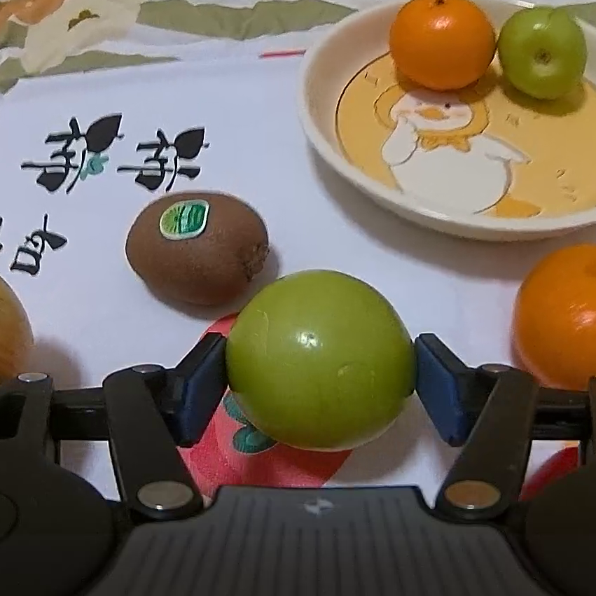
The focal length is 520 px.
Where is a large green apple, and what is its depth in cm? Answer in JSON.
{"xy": [318, 350], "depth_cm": 12.0}
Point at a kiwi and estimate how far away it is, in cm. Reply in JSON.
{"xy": [197, 248], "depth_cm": 20.1}
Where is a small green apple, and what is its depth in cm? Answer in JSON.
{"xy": [540, 46], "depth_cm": 25.3}
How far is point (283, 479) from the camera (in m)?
0.173
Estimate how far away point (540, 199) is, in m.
0.234
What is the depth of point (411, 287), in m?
0.220
